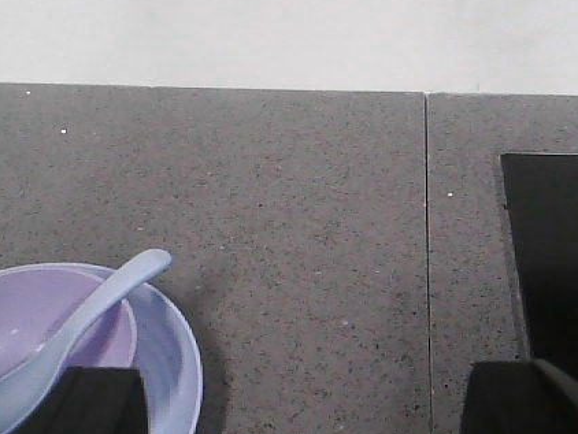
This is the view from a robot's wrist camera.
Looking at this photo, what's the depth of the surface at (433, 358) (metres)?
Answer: Close to 0.414 metres.
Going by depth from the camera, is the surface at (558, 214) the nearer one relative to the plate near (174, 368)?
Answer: No
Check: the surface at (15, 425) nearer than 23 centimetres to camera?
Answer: No
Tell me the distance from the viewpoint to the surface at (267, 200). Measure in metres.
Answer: The camera is 0.543 metres from the surface at (267, 200).
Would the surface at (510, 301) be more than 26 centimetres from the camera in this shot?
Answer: Yes
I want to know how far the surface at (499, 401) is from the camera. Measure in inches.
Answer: 3.8 inches.
